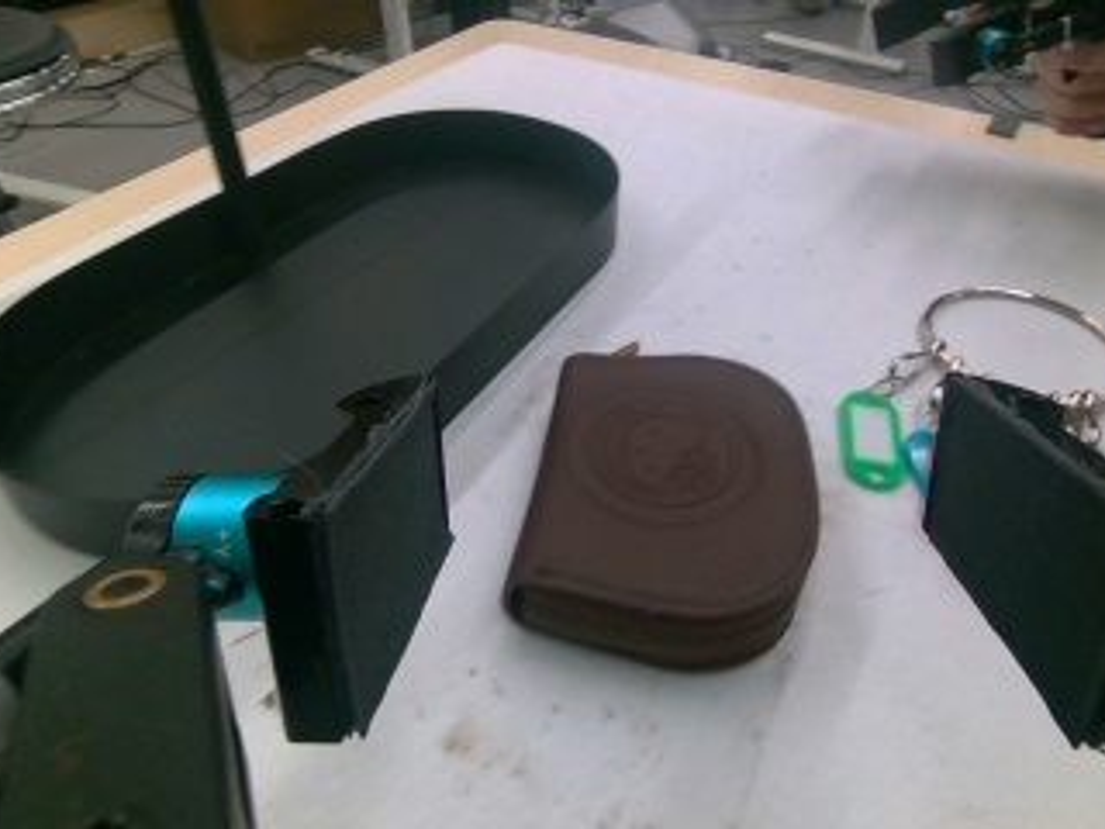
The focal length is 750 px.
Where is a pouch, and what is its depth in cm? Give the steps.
Pixel: (668, 502)
Endpoints: (541, 472), (815, 544)
Span in pixels = √((815 − 541)² + (544 − 472)²) = 283 px
True span ≈ 8.2 cm
Distance from the camera = focal length × true span ÷ span in pixels = 750 × 8.2 ÷ 283 = 21.7 cm
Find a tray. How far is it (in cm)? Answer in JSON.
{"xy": [284, 295], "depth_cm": 32.9}
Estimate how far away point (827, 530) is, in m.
0.247
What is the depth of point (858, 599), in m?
0.228
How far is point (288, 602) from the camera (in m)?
0.071
